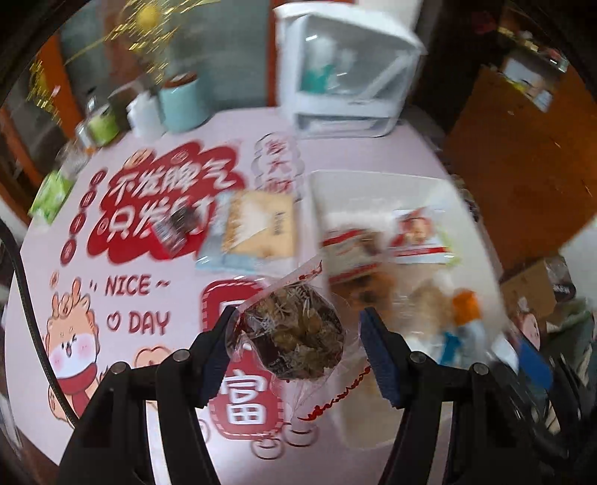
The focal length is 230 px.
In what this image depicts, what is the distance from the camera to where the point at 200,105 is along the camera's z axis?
0.434m

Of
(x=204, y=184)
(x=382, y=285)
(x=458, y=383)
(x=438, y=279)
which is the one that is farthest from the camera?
(x=204, y=184)

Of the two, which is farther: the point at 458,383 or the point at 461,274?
the point at 461,274

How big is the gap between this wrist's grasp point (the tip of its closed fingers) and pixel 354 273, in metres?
0.132

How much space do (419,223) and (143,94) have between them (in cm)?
61.7

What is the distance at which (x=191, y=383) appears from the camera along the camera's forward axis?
66 millimetres

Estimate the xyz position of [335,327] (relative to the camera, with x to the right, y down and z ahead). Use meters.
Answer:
(0.020, 0.039, 0.114)

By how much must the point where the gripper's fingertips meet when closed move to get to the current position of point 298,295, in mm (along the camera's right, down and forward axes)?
(1, -14, -20)

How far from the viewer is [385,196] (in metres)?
0.332

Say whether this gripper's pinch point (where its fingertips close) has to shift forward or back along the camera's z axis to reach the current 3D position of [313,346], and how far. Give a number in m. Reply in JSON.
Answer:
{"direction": "back", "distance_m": 0.021}

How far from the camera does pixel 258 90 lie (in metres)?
0.509

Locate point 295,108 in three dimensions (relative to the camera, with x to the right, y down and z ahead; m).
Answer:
(-0.003, -0.277, 0.377)

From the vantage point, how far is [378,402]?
0.761ft

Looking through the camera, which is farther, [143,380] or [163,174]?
[163,174]

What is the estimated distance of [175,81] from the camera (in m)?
0.352

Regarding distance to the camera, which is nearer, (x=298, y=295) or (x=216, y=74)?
(x=298, y=295)

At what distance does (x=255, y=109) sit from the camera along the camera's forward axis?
515mm

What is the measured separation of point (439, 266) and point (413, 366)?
0.969 ft

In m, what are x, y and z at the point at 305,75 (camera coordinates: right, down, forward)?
(0.016, -0.334, 0.336)

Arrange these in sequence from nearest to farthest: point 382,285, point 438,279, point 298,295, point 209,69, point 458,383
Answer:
point 458,383 → point 298,295 → point 382,285 → point 438,279 → point 209,69

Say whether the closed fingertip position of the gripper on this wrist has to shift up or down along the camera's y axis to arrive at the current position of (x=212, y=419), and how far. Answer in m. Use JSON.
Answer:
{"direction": "down", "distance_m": 0.166}

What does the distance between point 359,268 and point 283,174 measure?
0.239 m

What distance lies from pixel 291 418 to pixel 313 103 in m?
0.497

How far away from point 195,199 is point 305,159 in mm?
221

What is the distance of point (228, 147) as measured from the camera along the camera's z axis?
429 mm

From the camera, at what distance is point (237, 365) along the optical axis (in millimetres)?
248

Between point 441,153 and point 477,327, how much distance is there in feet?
6.556
